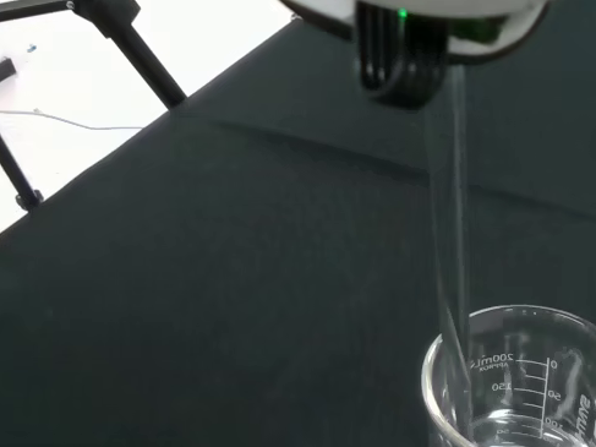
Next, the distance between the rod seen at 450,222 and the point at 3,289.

0.275 m

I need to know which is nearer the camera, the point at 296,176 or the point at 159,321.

the point at 159,321

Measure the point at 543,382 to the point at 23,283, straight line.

0.321 m

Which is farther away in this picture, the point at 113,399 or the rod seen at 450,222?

the rod seen at 450,222

